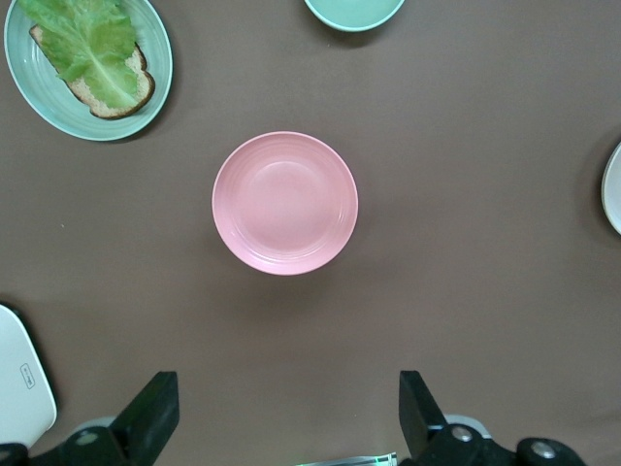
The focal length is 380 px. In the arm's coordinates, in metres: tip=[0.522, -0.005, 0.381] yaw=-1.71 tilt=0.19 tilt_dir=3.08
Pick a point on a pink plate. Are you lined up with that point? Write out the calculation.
Pink plate: pixel (285, 198)
Going straight down, the gripper lands at: (301, 207)
Error right in the picture ≈ -0.022 m
Error up in the picture ≈ 0.013 m
Picture right, in the arm's axes = (cos(yaw), sin(yaw)) = (cos(-1.71), sin(-1.71)) = (-0.139, -0.990)
Picture up, in the arm's axes = (-sin(yaw), cos(yaw)) = (0.990, -0.139)
Move = error right × picture right + error up × picture up = -0.022 × (-0.139, -0.990) + 0.013 × (0.990, -0.139) = (0.016, 0.020) m
Target = tip + move = (0.522, -0.005) + (0.016, 0.020) = (0.538, 0.015) m
Length of the move = √(0.016² + 0.020²) = 0.026 m
Lined up (within 0.02 m)? 0.026 ≥ 0.02, so no
